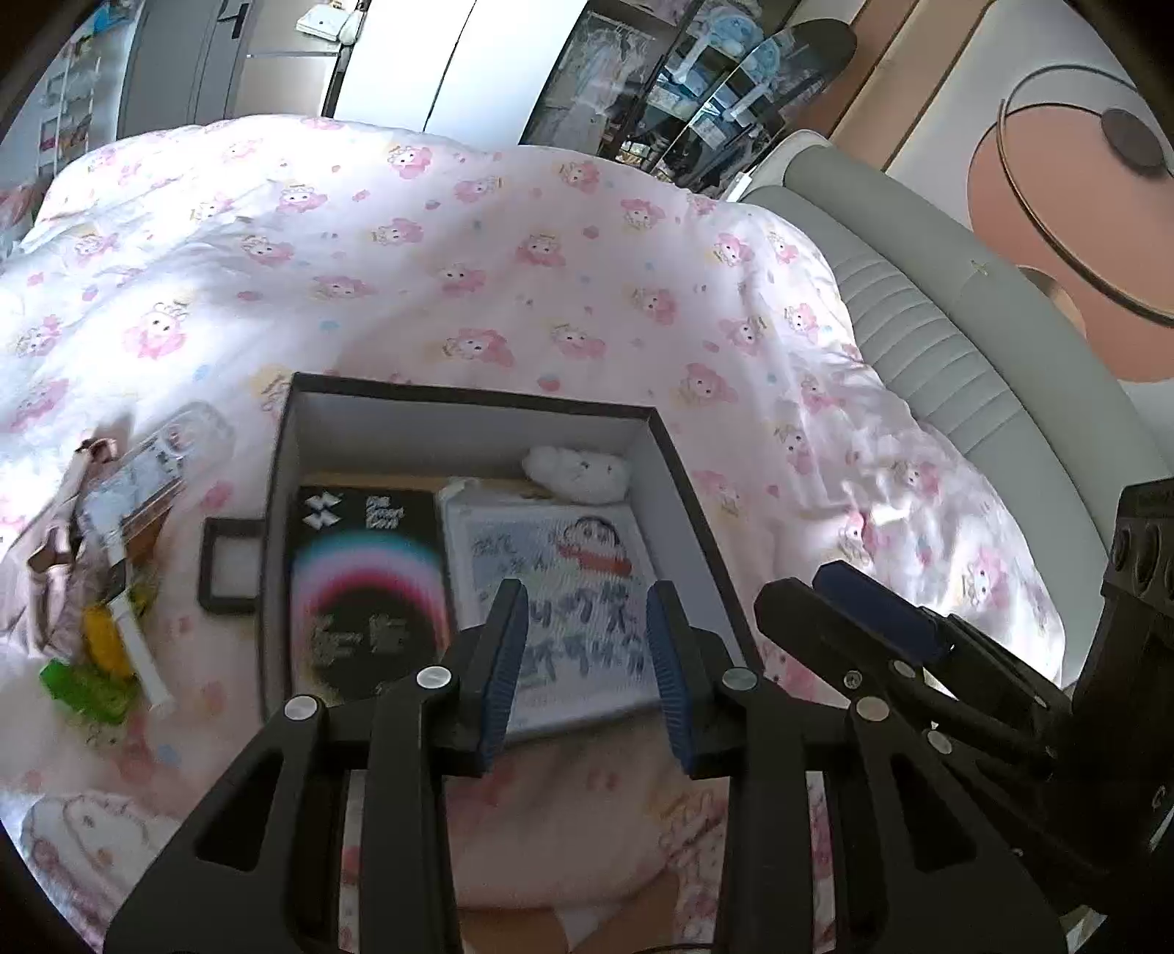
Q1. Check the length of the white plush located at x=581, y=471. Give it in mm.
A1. 95 millimetres

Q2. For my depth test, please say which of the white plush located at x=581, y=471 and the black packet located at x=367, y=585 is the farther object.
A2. the white plush

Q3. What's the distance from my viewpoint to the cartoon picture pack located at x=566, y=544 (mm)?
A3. 350 millimetres

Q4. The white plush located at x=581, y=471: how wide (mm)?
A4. 44 millimetres

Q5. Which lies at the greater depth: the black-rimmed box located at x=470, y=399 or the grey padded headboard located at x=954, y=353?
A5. the grey padded headboard

